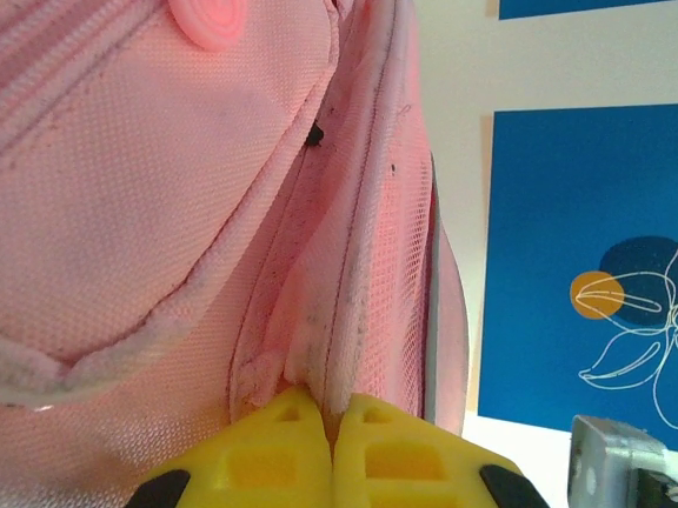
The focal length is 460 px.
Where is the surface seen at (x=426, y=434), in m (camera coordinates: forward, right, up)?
(0.073, 0.014, -0.028)

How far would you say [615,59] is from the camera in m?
0.533

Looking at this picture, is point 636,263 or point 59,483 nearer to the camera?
point 59,483

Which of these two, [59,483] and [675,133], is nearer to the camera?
[59,483]

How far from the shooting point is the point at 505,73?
575mm

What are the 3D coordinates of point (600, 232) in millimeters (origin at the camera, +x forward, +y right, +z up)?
(569, 320, 27)

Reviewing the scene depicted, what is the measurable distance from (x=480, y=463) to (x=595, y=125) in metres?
0.593

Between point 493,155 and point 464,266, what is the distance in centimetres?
15.0

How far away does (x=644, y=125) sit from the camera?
0.535 m

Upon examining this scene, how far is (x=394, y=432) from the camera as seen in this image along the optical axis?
0.244 ft

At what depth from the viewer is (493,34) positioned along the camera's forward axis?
572 millimetres

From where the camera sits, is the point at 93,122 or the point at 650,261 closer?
the point at 93,122

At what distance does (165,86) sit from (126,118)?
1.0 cm

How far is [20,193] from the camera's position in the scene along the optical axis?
64 millimetres

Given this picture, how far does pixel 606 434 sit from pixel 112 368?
199 millimetres

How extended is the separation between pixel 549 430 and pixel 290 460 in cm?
66.3

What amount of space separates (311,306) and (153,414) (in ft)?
0.122

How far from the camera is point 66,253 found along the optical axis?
6.9cm

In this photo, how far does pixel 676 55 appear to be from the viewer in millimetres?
514

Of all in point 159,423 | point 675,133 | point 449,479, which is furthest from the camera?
point 675,133

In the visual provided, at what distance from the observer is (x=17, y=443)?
0.070 meters

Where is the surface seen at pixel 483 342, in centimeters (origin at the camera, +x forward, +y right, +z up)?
(64.1, 19.8, -12.2)

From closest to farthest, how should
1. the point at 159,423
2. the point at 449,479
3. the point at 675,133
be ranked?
1. the point at 449,479
2. the point at 159,423
3. the point at 675,133
